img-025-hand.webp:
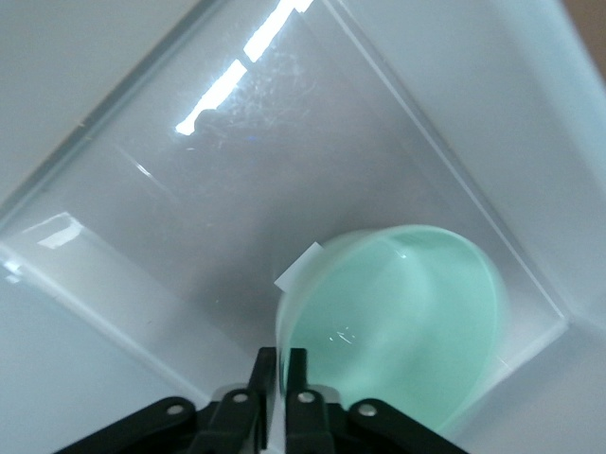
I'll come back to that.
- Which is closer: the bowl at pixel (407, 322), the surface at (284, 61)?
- The surface at (284, 61)
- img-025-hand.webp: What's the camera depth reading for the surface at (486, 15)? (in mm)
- 175 mm
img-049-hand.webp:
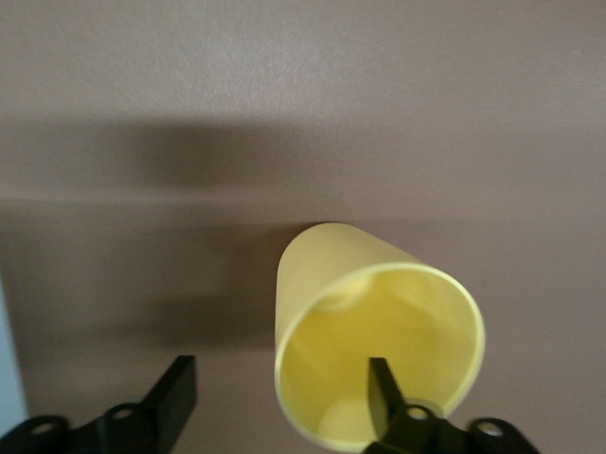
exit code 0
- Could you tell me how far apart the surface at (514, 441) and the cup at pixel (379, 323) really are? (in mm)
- 95 mm
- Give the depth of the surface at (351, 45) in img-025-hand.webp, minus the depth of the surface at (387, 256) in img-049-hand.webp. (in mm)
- 40 mm
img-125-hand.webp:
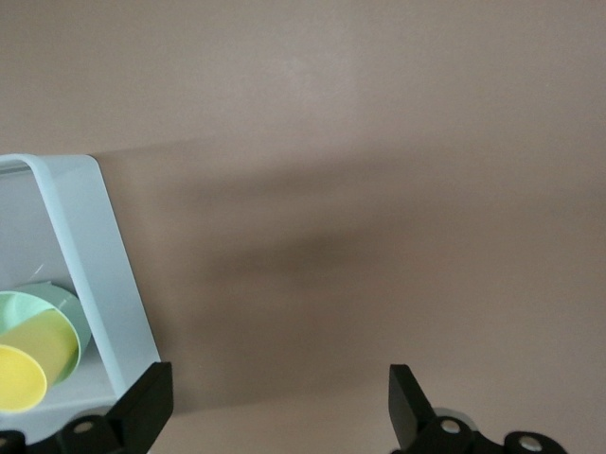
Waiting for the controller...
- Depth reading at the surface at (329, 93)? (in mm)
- 359 mm
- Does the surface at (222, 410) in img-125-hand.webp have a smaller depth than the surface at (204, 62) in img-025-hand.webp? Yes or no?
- No
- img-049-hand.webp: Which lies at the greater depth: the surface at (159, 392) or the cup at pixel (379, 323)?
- The cup at pixel (379, 323)
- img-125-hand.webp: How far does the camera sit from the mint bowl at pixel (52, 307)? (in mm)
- 393 mm
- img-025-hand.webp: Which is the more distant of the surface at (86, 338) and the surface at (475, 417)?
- The surface at (475, 417)
